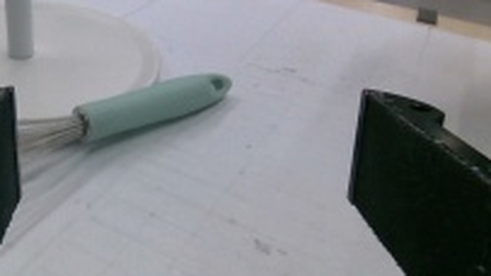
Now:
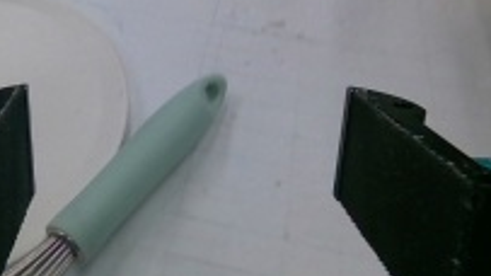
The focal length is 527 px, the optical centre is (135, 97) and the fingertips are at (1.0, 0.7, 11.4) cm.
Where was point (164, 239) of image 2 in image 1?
[150, 153]
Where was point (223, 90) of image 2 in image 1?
[227, 87]
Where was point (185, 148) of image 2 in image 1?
[188, 110]
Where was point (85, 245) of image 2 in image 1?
[95, 128]
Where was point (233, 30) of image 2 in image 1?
[253, 66]
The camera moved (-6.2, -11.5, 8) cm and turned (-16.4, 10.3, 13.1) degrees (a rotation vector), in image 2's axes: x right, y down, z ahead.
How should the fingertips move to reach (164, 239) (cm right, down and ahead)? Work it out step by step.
Match in image 1: (150, 153)
Lens distortion: small
Corrected for the turn = (150, 153) rotated by (16.4, -10.3, -13.1) degrees = (50, 8)
Parallax in y = 8 - 239 = -231 px
Pixels from centre = 8 - 97 = -89 px
Depth = (focal length * move down - pixels from centre * move ahead) / parallax = (527 * (-11.5) - (-89) * 8) / (-231) = (-6060.5 - (-712)) / (-231) = -5348.5 / (-231) = 23.2 cm
Right of the camera = (x - centre x) * depth / focal length = (164 - 135) * 23.2 / 527 = 1.3 cm
Down from the camera = (y - centre y) * depth / focal length = (239 - 97) * 23.2 / 527 = 6.3 cm
Offset = (right, down, depth) - fingertips = (1.3, 6.3, 23.2) - (1.0, 0.7, 11.4) = (0.3, 5.6, 11.8) cm
Would the fingertips close on that exact spot? no
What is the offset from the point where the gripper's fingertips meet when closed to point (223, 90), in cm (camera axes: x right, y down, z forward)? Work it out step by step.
Match in image 1: (227, 87)
Lens distortion: small
Corrected for the turn = (227, 87) rotated by (16.4, -10.3, -13.1) degrees = (111, -78)
Parallax in y = -78 - 90 = -168 px
Pixels from centre = -78 - 97 = -175 px
Depth = (focal length * move down - pixels from centre * move ahead) / parallax = (527 * (-11.5) - (-175) * 8) / (-168) = (-6060.5 - (-1400)) / (-168) = -4660.5 / (-168) = 27.7 cm
Right of the camera = (x - centre x) * depth / focal length = (223 - 135) * 27.7 / 527 = 4.6 cm
Down from the camera = (y - centre y) * depth / focal length = (90 - 97) * 27.7 / 527 = -0.4 cm
Offset = (right, down, depth) - fingertips = (4.6, -0.4, 27.7) - (1.0, 0.7, 11.4) = (3.6, -1.1, 16.3) cm
Would the fingertips close on that exact spot? no
